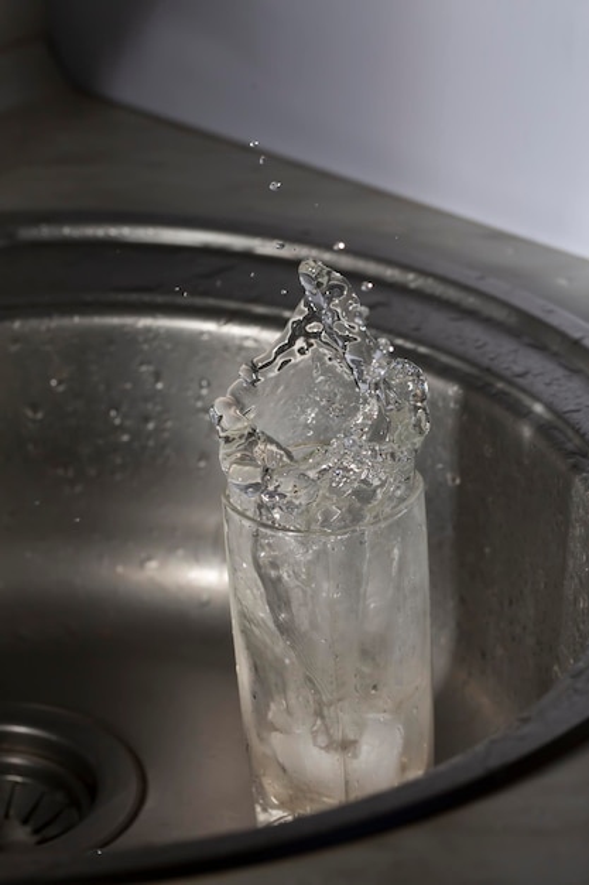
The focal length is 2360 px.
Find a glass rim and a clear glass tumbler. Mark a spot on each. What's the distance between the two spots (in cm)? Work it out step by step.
Glass rim: at (335, 532), depth: about 77.6 cm
Clear glass tumbler: at (331, 656), depth: about 79.1 cm
Difference in the image plane: about 4.2 cm
Depth difference = 79.1 - 77.6 = 1.5 cm
Total distance = sqrt(difference in the image plane^2 + depth difference^2) = sqrt(4.2^2 + 1.5^2) = 4.5 cm
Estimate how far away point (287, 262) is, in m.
0.986
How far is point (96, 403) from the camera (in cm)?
98.5
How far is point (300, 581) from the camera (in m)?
0.782
